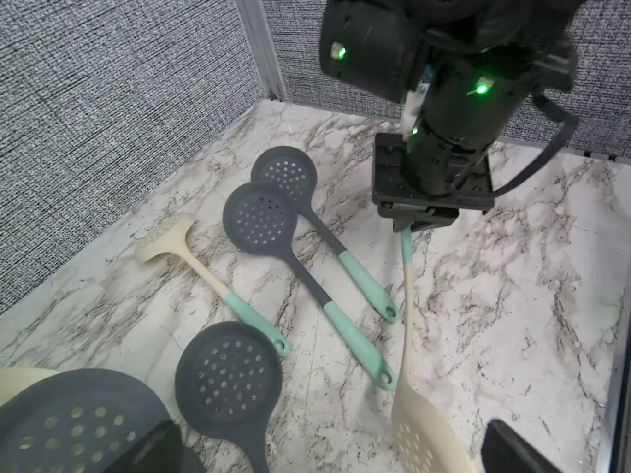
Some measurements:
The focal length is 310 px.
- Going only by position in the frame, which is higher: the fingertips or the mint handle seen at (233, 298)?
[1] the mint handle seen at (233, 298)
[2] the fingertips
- [1] the mint handle seen at (233, 298)
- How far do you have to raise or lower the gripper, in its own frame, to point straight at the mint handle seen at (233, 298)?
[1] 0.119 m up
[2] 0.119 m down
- [2] 0.119 m down
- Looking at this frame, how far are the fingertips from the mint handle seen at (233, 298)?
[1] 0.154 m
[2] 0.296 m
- [2] 0.296 m
